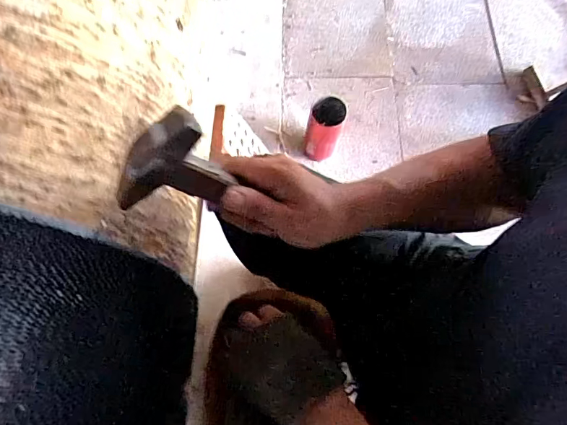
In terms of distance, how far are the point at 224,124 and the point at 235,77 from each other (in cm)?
37.2

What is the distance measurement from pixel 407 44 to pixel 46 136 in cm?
112.5

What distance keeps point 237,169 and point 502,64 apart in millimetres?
1121

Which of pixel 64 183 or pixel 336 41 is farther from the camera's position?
pixel 336 41

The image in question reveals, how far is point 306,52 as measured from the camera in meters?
1.17

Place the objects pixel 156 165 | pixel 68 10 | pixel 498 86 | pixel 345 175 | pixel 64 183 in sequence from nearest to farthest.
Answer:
pixel 156 165, pixel 64 183, pixel 68 10, pixel 345 175, pixel 498 86

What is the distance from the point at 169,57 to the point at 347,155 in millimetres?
660

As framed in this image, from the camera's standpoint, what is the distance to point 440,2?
1.27m

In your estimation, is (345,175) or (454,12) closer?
(345,175)

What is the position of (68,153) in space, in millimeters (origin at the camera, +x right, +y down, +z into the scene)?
(-170, -47, 312)

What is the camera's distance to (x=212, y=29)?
1.17m

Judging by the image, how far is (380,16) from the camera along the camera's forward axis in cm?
124.2

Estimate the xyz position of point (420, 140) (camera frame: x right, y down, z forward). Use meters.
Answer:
(0.344, -0.181, 1.083)

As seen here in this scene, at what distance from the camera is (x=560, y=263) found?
43.7 centimetres

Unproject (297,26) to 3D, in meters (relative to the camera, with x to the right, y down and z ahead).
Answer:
(0.037, -0.537, 1.226)

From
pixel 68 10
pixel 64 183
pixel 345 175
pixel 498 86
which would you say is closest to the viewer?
pixel 64 183

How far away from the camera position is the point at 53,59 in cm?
32.2

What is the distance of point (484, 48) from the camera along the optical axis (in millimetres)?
1214

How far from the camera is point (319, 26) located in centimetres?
122.5

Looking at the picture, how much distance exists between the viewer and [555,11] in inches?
50.61

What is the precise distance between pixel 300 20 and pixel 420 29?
338mm

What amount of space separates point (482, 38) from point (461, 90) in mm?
194

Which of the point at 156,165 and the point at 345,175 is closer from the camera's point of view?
the point at 156,165
